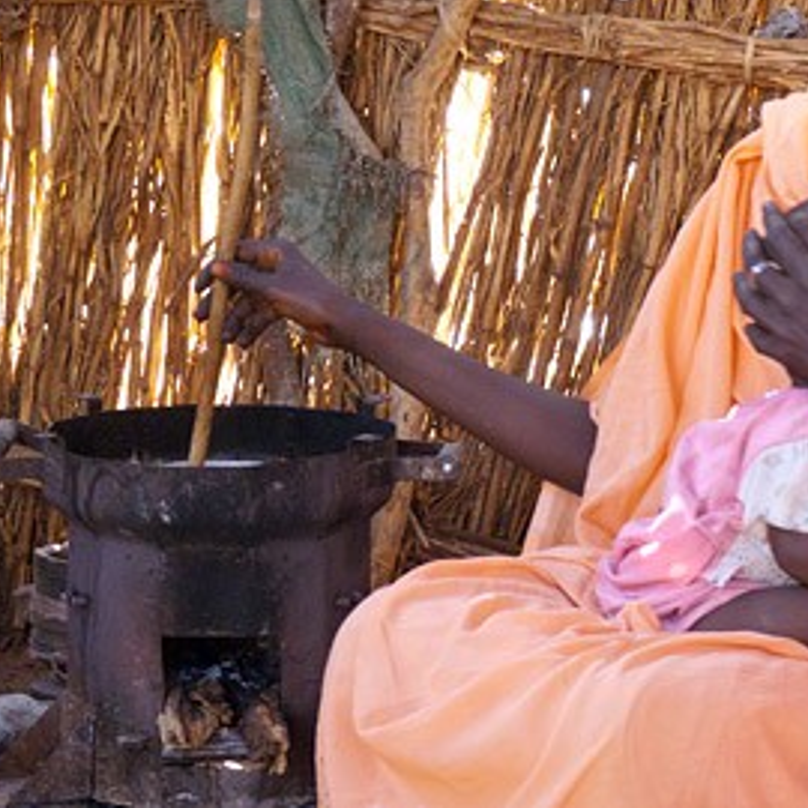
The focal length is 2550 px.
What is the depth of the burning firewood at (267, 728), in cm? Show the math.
Edges: (254, 698), (282, 775)
True span: about 13.1 cm
Span in pixels = sqrt((282 - 254)^2 + (775 - 698)^2) = 82 px
Depth = focal length * true span / span in pixels = 2550 * 13.1 / 82 = 407.4 cm
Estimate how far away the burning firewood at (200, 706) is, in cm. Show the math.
Edges: (202, 672), (202, 749)
True span: about 12.3 cm
Span in pixels = 749 - 672 = 77 px
Depth = focal length * true span / span in pixels = 2550 * 12.3 / 77 = 407.3 cm
